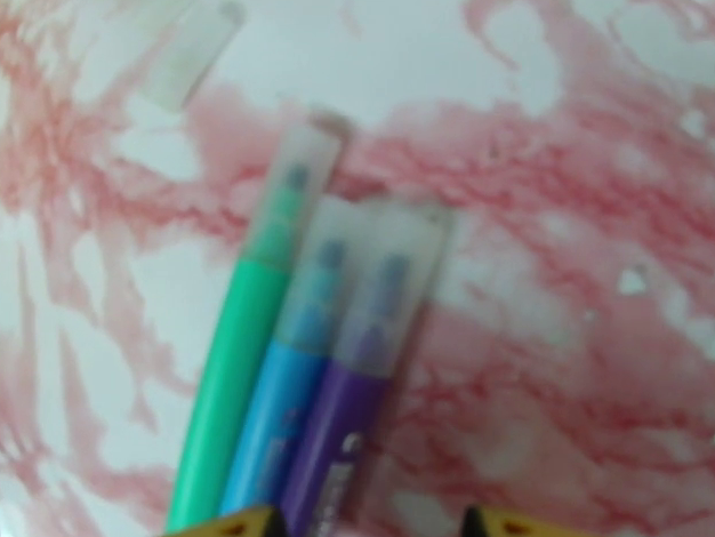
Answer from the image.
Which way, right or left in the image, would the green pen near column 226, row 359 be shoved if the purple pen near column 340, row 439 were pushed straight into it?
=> left
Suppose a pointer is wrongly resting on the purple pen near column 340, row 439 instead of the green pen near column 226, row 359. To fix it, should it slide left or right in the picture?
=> left
